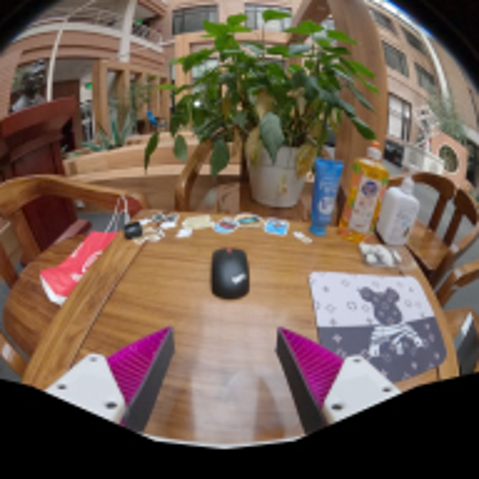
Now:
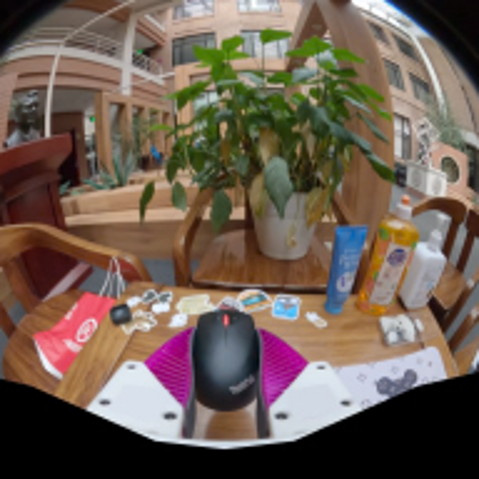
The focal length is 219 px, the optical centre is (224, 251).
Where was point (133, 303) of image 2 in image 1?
[143, 222]
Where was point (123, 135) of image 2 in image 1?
[120, 100]
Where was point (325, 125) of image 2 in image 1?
[315, 91]
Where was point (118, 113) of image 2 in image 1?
[115, 79]
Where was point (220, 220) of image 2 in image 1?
[219, 166]
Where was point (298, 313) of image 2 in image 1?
[286, 231]
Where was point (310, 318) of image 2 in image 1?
[297, 235]
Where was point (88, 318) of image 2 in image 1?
[94, 252]
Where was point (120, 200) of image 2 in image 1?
[118, 160]
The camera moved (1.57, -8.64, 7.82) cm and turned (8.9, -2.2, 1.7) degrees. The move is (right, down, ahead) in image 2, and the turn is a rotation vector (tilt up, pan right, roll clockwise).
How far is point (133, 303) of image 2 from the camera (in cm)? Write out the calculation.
Same point in image 1: (143, 222)
Lens distortion: too large to triangulate
Depth ≈ 39.8 cm
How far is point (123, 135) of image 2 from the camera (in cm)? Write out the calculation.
Same point in image 1: (120, 100)
Lens distortion: too large to triangulate
Depth ≈ 459.0 cm
